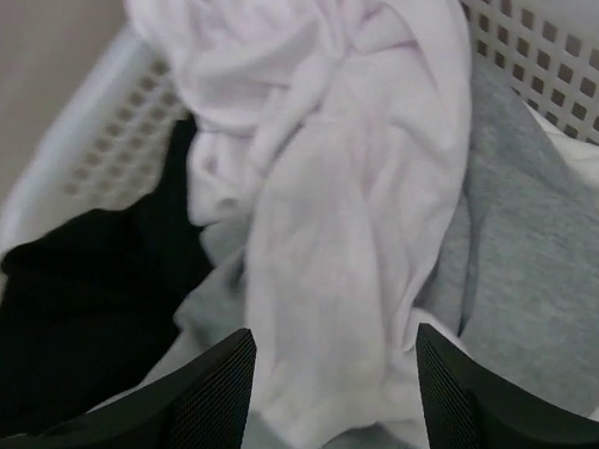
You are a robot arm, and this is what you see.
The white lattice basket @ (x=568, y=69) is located 5.0 inches from the end effector's fingertips.
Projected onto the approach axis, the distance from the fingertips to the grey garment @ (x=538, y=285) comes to 1.3 inches.
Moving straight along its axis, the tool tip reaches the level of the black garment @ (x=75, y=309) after 1.6 inches.
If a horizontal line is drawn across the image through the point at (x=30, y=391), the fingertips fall above it.
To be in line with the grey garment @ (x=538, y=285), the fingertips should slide 3.1 inches right.
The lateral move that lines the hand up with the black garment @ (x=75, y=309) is 4.6 inches left.
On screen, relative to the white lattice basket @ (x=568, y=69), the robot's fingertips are lower.
